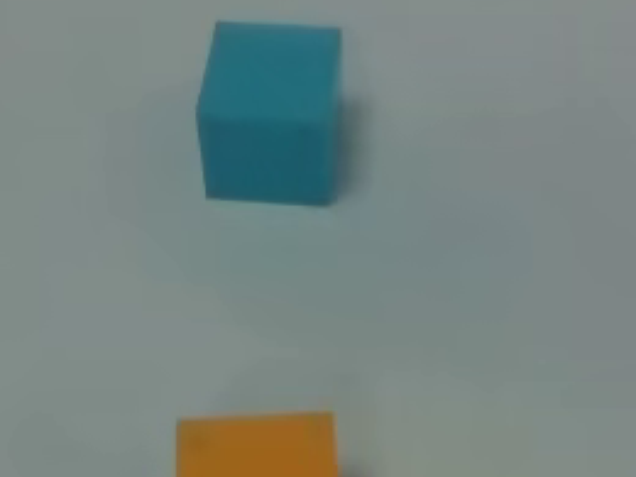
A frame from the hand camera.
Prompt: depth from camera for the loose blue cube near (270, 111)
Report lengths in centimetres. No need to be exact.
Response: 45 centimetres

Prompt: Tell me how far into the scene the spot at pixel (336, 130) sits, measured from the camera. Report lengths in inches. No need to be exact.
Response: 18 inches

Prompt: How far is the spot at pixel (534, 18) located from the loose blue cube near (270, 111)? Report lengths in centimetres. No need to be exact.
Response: 13 centimetres

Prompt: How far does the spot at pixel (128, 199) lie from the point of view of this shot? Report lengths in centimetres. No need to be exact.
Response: 48 centimetres

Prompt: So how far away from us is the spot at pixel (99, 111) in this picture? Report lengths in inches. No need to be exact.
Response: 20 inches

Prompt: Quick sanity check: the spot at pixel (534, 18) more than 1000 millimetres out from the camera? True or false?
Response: false

